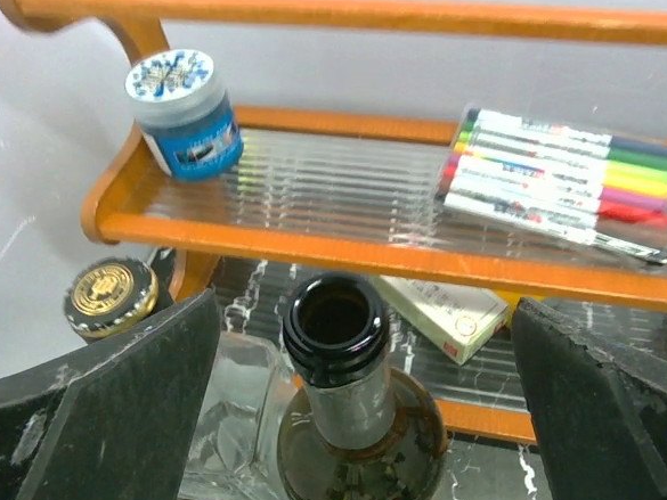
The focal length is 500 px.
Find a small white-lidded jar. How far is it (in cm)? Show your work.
Location: (181, 108)
Edge pixels: (163, 51), (205, 178)
Size in pixels = √((205 - 163)² + (178 - 51)²) = 134 px
Physical size ≈ 8.9 cm
Distance = focal length · physical size / size in pixels = 500 · 8.9 / 134 = 33.2 cm
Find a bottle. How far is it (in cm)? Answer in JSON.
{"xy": [363, 442], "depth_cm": 16.7}
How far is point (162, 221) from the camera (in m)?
0.330
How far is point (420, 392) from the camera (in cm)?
22.1
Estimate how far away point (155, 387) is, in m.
0.108
